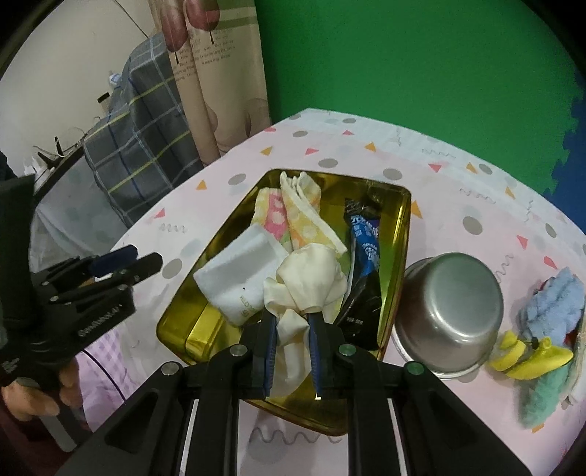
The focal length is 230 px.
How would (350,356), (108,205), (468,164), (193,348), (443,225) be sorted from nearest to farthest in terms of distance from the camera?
(350,356), (193,348), (443,225), (468,164), (108,205)

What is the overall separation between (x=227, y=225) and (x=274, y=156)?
21.4cm

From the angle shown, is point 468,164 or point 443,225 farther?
point 468,164

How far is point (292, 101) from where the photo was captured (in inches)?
22.58

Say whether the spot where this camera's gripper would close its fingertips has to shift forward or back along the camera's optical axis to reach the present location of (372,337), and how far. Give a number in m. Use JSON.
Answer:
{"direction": "forward", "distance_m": 0.036}

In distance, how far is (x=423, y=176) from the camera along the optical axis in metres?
0.294

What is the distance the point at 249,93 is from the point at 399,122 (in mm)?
388

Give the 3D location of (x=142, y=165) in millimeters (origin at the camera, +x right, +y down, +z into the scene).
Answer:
(-484, -266, 573)

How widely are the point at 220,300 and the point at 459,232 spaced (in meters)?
0.280

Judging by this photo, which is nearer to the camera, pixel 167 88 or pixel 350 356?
pixel 350 356

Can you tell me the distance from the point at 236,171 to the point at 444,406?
0.409m

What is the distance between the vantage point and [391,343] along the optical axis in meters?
0.172

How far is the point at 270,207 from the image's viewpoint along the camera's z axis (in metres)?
0.237

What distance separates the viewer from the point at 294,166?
0.352m

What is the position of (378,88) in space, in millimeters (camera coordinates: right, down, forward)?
(190, -355, 381)

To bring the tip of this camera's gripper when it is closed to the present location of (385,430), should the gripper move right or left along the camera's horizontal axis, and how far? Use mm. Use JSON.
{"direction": "right", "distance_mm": 22}

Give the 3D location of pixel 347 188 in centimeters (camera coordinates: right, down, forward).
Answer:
(6.3, -6.9, 24.9)

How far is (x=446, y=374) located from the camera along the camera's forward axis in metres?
0.138

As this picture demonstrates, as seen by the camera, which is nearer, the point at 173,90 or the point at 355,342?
the point at 355,342

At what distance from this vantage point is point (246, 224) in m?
0.251

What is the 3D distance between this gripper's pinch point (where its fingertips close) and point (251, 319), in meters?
0.081

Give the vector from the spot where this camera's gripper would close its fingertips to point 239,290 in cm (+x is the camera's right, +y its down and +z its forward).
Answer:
(-4.9, 0.2, 6.6)

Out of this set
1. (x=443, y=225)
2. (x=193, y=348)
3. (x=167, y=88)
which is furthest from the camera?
(x=167, y=88)

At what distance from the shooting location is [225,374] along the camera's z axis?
0.205 ft

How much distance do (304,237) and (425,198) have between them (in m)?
0.188

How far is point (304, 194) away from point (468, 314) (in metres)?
0.203

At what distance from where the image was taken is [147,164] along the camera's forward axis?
57.8 centimetres
